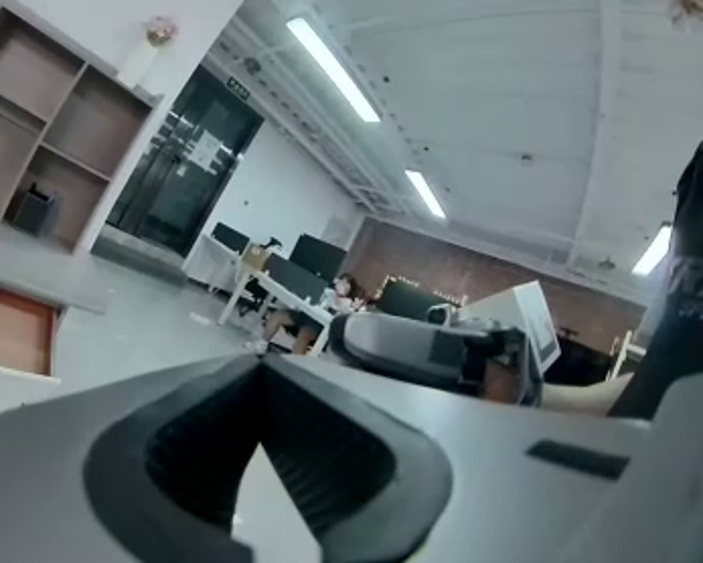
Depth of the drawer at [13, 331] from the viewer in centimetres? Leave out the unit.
29.9

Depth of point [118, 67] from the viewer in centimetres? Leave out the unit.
43.4

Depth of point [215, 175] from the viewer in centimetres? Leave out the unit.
248.7

